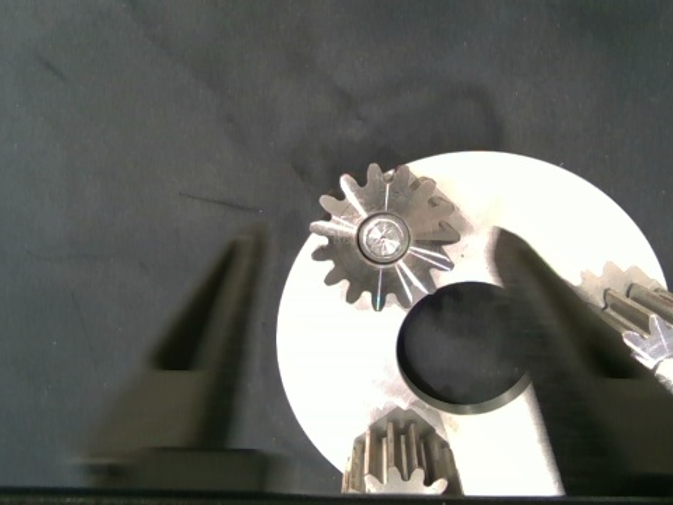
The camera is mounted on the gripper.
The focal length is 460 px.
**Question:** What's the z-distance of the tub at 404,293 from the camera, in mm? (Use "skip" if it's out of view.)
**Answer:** skip

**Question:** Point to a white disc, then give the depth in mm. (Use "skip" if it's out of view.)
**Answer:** 564,230, 148mm

